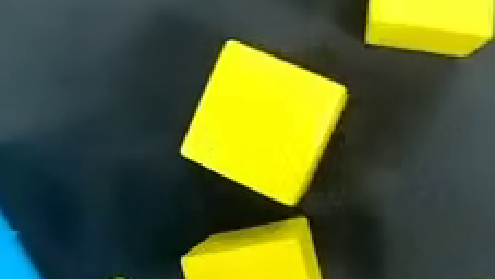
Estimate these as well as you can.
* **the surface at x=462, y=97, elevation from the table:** 0.0 cm
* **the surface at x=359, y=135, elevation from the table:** 0.0 cm
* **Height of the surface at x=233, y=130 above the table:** 2.9 cm
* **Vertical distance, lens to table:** 13.3 cm
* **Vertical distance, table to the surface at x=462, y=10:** 3.0 cm
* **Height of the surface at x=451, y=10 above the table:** 3.0 cm
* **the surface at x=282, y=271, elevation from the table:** 2.8 cm
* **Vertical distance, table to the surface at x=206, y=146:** 3.0 cm
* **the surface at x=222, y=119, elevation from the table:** 2.9 cm
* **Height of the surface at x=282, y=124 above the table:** 2.9 cm
